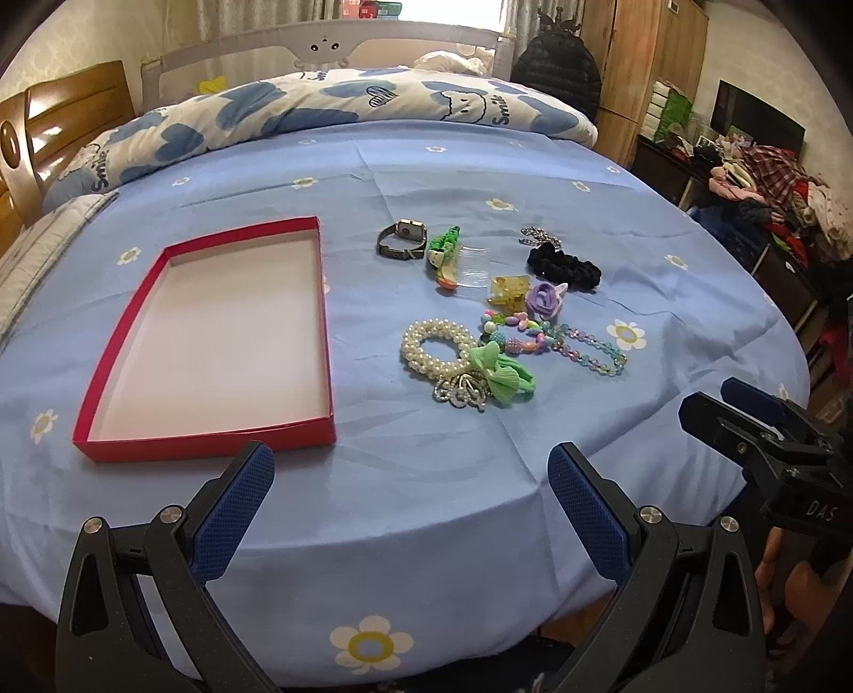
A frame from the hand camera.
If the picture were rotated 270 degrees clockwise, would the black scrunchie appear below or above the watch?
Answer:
above
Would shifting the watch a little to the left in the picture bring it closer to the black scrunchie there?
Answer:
no
